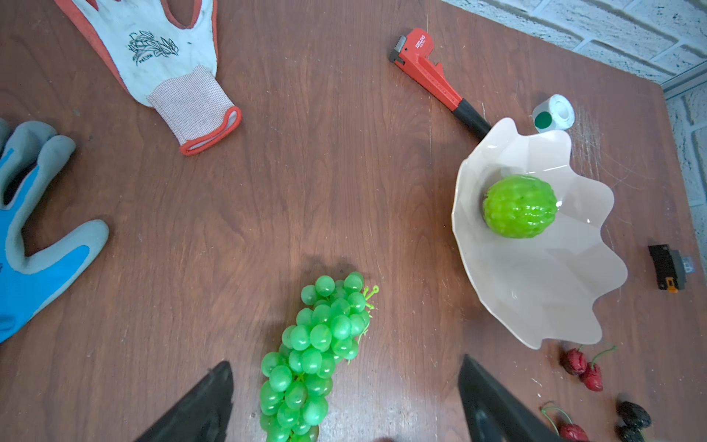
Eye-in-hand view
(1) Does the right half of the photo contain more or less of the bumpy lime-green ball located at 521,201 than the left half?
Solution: More
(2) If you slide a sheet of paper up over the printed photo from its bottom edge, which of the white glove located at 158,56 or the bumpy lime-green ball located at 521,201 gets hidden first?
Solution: The bumpy lime-green ball
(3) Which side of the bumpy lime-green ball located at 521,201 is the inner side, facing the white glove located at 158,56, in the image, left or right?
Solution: Left
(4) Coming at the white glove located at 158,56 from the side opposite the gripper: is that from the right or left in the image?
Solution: Left
